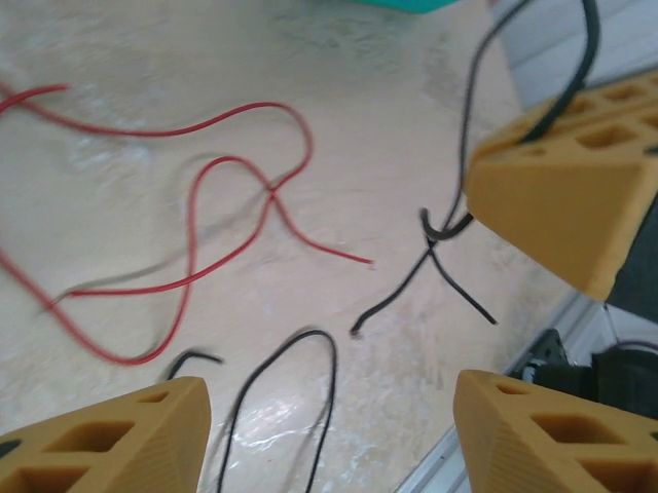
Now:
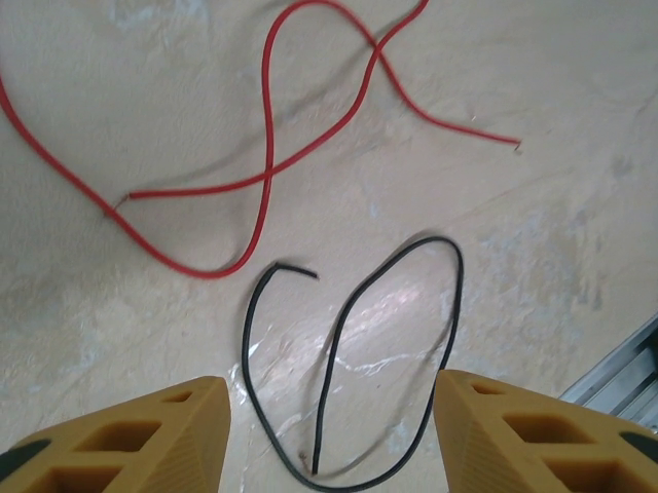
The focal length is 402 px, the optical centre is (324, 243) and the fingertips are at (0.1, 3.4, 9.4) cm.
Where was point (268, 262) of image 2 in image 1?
[182, 350]
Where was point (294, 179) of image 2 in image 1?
[206, 284]
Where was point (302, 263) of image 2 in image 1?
[210, 351]
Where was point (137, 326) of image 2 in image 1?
[59, 408]
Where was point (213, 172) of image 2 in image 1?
[141, 276]
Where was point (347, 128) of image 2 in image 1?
[249, 247]
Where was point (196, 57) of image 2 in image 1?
[137, 190]
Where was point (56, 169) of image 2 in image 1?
[7, 270]
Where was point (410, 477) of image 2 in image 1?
out of view
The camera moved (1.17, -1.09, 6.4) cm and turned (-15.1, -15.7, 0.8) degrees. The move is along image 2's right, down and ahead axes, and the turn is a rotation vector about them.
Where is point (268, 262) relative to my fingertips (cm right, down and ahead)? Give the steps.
Same point in image 1: (182, 350)
Lens distortion: small
Corrected for the turn = (182, 350) rotated by (15.1, 15.7, -0.8) degrees = (301, 239)
Shift in x = 301 - 268 = 33 px
Pixels from centre = 301 - 324 = -23 px
Depth = (focal length · move right - pixels from centre · move ahead) / shift = (402 · 1.17 - (-23) · 6.4) / 33 = (470.34 - (-147.2)) / 33 = 617.54 / 33 = 18.7 cm
Right of the camera = (x - centre x) · depth / focal length = (268 - 324) · 18.7 / 402 = -2.6 cm
Down from the camera = (y - centre y) · depth / focal length = (262 - 243) · 18.7 / 402 = 0.9 cm
From the fingertips = (right, down, depth) - fingertips = (-2.6, 0.9, 18.7) - (0.1, 3.4, 9.4) = (-2.7, -2.5, 9.3) cm
Would the fingertips close on that exact spot? no
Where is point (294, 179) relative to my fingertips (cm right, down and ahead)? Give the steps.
Same point in image 1: (206, 284)
Lens distortion: small
Corrected for the turn = (206, 284) rotated by (15.1, 15.7, -0.8) degrees = (319, 178)
Shift in x = 319 - 294 = 25 px
Pixels from centre = 319 - 324 = -5 px
Depth = (focal length · move right - pixels from centre · move ahead) / shift = (402 · 1.17 - (-5) · 6.4) / 25 = (470.34 - (-32)) / 25 = 502.34 / 25 = 20.1 cm
Right of the camera = (x - centre x) · depth / focal length = (294 - 324) · 20.1 / 402 = -1.5 cm
Down from the camera = (y - centre y) · depth / focal length = (179 - 243) · 20.1 / 402 = -3.2 cm
From the fingertips = (right, down, depth) - fingertips = (-1.5, -3.2, 20.1) - (0.1, 3.4, 9.4) = (-1.6, -6.6, 10.7) cm
Would the fingertips close on that exact spot? no
